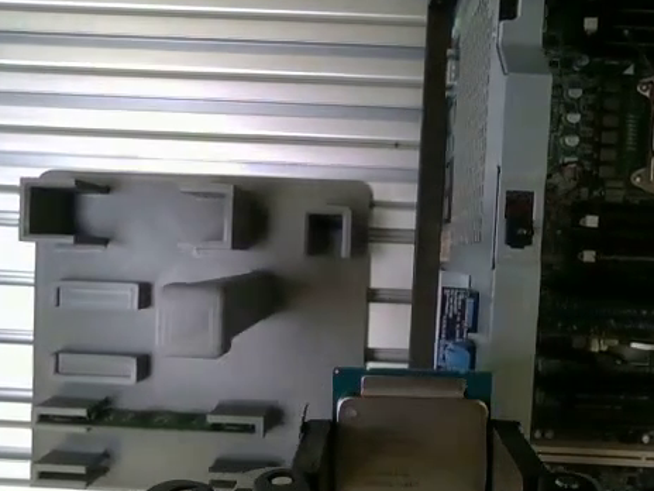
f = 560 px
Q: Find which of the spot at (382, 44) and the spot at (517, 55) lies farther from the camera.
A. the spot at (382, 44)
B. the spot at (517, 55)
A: A.
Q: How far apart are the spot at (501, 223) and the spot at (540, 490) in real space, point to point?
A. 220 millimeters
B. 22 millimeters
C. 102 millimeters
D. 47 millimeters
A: C.
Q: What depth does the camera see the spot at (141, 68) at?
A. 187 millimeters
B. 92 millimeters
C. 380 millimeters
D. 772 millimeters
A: C.
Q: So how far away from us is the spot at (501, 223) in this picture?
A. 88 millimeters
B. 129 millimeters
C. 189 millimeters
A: C.
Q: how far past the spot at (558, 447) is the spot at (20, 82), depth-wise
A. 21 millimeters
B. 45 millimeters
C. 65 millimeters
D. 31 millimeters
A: C.
